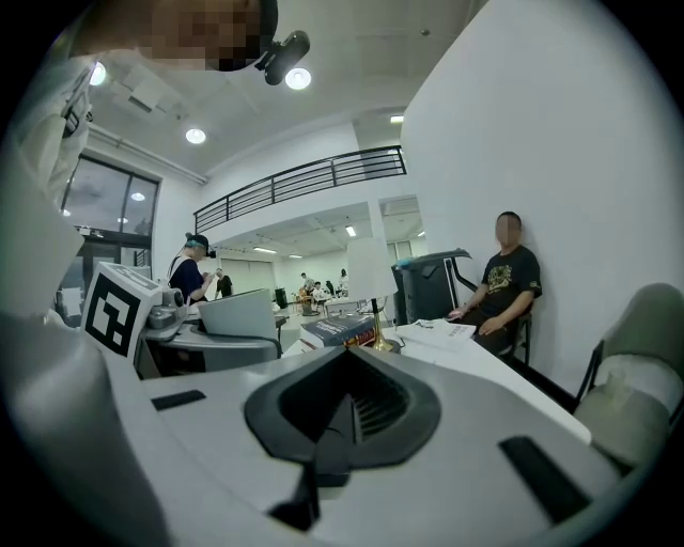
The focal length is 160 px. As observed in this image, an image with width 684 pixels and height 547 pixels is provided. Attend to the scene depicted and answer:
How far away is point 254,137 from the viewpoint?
3.378m

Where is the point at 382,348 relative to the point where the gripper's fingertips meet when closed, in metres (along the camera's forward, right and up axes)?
(0.379, 0.127, -0.193)

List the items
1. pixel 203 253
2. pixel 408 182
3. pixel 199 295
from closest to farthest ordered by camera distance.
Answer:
1. pixel 199 295
2. pixel 203 253
3. pixel 408 182

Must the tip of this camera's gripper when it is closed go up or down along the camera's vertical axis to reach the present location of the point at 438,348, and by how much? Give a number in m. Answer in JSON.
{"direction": "down", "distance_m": 0.192}

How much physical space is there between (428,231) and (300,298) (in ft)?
15.116

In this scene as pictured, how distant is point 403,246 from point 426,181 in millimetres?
5095

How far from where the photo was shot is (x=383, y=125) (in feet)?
12.846

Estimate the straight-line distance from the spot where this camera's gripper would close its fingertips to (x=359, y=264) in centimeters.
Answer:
37.5

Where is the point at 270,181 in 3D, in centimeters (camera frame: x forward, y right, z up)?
(345.2, -180.6, 224.1)

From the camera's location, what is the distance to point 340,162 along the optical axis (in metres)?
3.202

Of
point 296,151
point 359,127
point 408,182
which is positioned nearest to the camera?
point 408,182

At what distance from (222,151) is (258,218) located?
9.746 feet

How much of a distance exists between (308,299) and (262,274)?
112.08 inches

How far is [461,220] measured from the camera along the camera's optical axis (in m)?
1.551

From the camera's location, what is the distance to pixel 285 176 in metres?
3.391

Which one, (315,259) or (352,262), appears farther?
(315,259)

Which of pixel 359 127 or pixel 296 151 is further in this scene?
pixel 359 127

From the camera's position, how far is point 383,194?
2.917 metres

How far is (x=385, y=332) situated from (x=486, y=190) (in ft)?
4.876

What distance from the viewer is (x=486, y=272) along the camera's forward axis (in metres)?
1.076

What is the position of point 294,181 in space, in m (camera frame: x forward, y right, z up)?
(3.367, -1.164, 2.120)

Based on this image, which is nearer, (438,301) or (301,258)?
(438,301)

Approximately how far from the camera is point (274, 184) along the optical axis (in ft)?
11.195

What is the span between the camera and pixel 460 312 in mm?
1051

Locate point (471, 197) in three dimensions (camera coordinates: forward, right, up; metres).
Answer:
(1.272, 1.259, 0.747)

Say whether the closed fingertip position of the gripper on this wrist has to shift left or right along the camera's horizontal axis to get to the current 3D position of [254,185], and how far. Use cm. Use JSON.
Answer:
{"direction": "left", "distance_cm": 227.3}

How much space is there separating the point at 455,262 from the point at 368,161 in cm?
301.2
